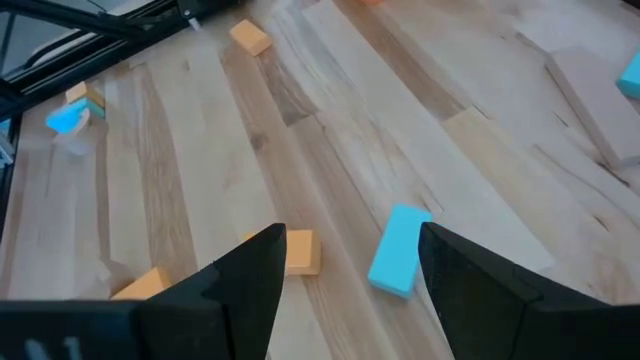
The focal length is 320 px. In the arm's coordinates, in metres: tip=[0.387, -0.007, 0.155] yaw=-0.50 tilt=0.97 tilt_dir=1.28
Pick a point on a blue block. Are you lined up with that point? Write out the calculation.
Blue block: at (397, 251)
Spot straight below the gripper: (400, 321)
Offset right in the picture ≈ 0.006 m
Offset up in the picture ≈ 0.041 m
Picture right, in the arm's axes = (cos(yaw), sin(yaw)) = (cos(-0.50), sin(-0.50)) = (0.878, -0.479)
Picture up, in the arm's axes = (-sin(yaw), cos(yaw)) = (0.479, 0.878)
Move = offset right × picture right + offset up × picture up = 0.006 × (0.878, -0.479) + 0.041 × (0.479, 0.878) = (0.025, 0.033) m
New position = tip + move = (0.387, -0.007) + (0.025, 0.033) = (0.412, 0.026) m
Distance to move = √(0.025² + 0.033²) = 0.041 m
Lined up (within 0.02 m)? 0.041 ≥ 0.02, so no
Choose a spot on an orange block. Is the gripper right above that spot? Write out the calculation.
Orange block: at (299, 251)
Spot straight below the gripper: (400, 321)
Offset right in the picture ≈ -0.068 m
Offset up in the picture ≈ 0.047 m
Picture right, in the arm's axes = (cos(yaw), sin(yaw)) = (cos(-0.50), sin(-0.50)) = (0.878, -0.479)
Picture up, in the arm's axes = (-sin(yaw), cos(yaw)) = (0.479, 0.878)
Move = offset right × picture right + offset up × picture up = -0.068 × (0.878, -0.479) + 0.047 × (0.479, 0.878) = (-0.037, 0.074) m
New position = tip + move = (0.387, -0.007) + (-0.037, 0.074) = (0.350, 0.067) m
Distance to move = √((-0.037)² + 0.074²) = 0.083 m
Lined up (within 0.02 m)? 0.083 ≥ 0.02, so no
